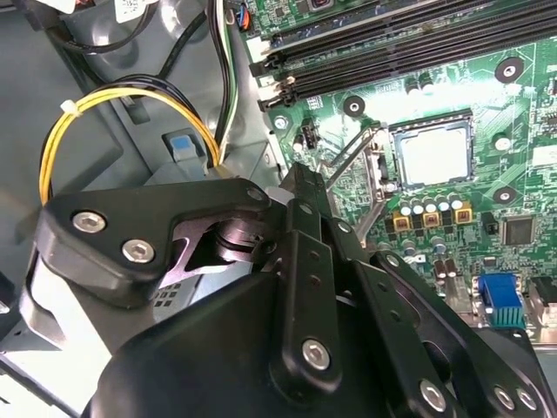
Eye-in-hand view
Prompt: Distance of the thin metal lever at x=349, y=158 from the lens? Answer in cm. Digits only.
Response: 21.4

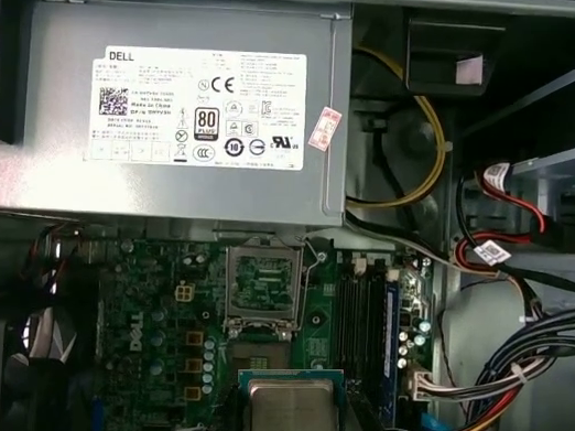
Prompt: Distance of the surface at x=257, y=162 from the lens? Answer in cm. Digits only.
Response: 15.9

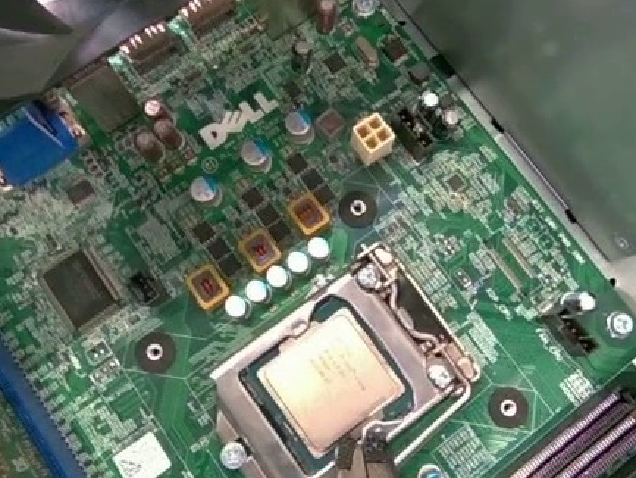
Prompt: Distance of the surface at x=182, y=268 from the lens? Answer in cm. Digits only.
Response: 18.2

